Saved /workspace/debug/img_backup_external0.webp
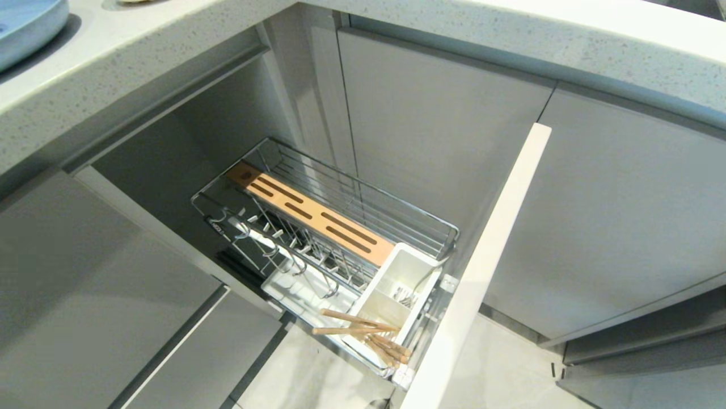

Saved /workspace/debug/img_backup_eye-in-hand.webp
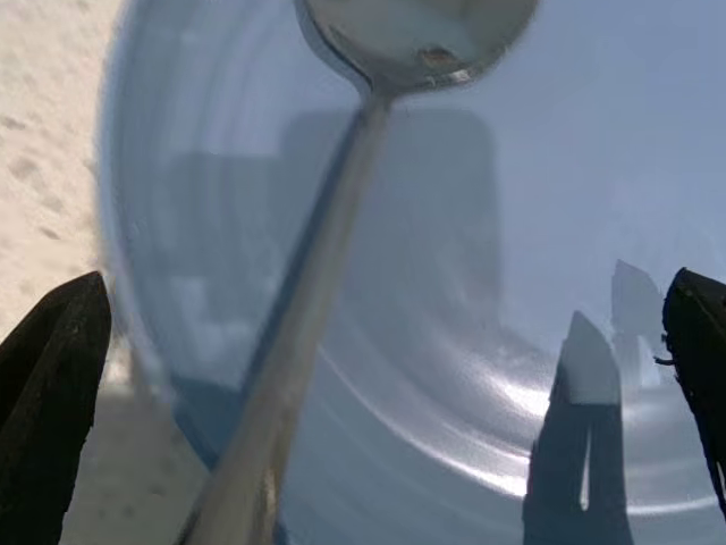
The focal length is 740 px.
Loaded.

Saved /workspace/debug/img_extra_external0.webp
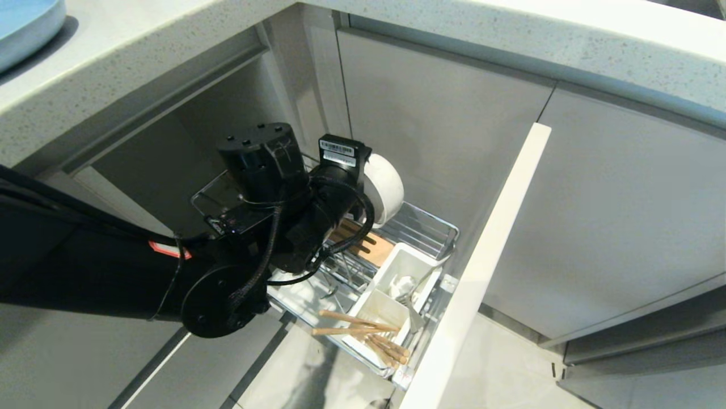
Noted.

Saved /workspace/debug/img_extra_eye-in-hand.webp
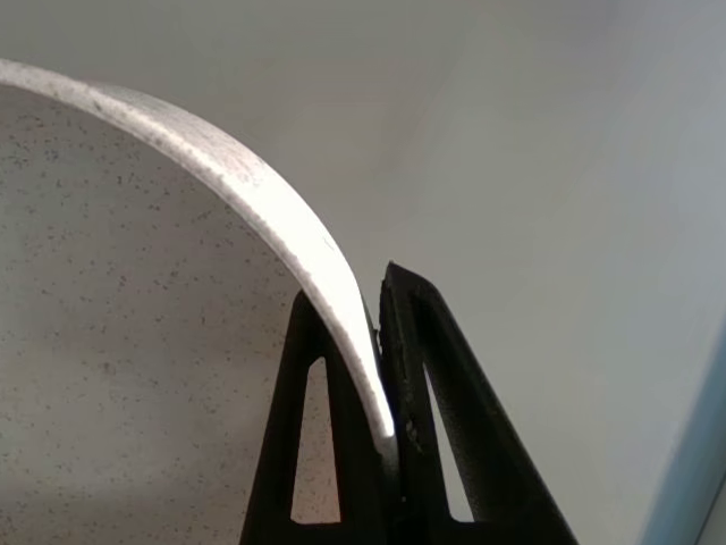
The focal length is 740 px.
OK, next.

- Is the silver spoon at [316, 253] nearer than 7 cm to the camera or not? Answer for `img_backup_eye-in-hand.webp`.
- No
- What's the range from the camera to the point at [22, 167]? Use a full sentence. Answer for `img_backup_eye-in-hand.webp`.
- The photo places the point at [22, 167] at a depth of 15.5 cm.
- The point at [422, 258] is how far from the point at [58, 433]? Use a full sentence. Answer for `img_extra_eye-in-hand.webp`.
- distance from the point at [58, 433] to the point at [422, 258] is roughly 13.2 cm
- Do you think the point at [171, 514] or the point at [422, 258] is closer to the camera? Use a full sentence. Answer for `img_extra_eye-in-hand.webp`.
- Depth-wise, of the point at [171, 514] and the point at [422, 258], the nearer is the point at [171, 514].
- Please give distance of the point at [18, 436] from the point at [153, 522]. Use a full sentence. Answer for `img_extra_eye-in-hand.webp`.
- Measured point to point, the point at [18, 436] and the point at [153, 522] are 3.9 cm apart.
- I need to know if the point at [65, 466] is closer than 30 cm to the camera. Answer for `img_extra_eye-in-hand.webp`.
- Yes
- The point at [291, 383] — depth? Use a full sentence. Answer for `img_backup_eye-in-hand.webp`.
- Relative to the camera, the point at [291, 383] sits at a depth of 13.6 cm.
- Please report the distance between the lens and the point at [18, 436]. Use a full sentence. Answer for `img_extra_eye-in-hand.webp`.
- The point at [18, 436] lies at roughly 17.1 cm from the camera.
